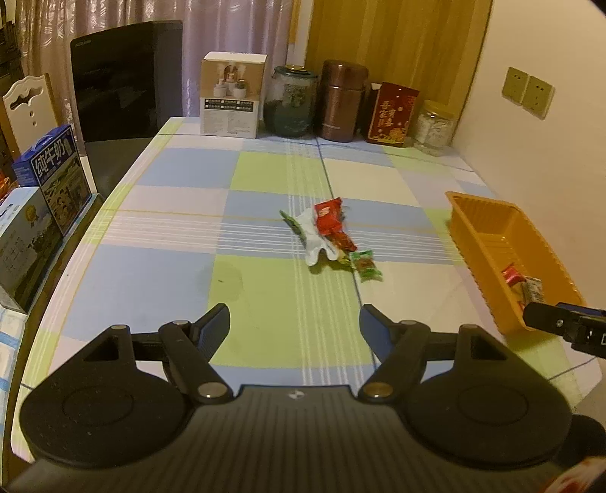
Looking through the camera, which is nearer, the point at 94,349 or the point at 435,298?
the point at 94,349

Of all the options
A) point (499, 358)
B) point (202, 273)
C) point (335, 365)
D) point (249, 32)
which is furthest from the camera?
point (249, 32)

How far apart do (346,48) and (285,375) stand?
0.71 metres

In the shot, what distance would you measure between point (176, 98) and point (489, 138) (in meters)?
1.01

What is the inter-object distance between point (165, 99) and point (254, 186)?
549 mm

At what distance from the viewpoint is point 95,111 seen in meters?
0.68

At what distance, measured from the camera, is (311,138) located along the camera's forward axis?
66.5 centimetres

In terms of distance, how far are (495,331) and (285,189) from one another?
406 millimetres

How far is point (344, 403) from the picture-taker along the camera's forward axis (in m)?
0.06

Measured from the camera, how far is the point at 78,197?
732 mm

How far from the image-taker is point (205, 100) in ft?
1.79

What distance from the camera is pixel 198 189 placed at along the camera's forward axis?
449mm

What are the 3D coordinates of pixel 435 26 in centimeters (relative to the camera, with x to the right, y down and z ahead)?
(38.0, -57.4, 52.8)

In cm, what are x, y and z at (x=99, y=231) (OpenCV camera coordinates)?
(-29.0, -1.3, 34.8)

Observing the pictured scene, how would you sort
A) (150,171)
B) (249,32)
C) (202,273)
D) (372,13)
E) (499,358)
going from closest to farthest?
(499,358) < (202,273) < (150,171) < (372,13) < (249,32)

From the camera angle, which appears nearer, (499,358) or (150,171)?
(499,358)

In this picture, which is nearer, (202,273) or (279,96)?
(202,273)

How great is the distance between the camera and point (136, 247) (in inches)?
13.33

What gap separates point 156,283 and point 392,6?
0.79m

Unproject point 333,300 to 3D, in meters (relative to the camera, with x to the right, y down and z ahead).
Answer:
(0.046, 0.072, 0.327)

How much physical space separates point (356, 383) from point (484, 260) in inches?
9.74

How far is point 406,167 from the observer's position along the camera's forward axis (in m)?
0.62

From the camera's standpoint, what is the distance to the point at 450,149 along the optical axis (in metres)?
0.77
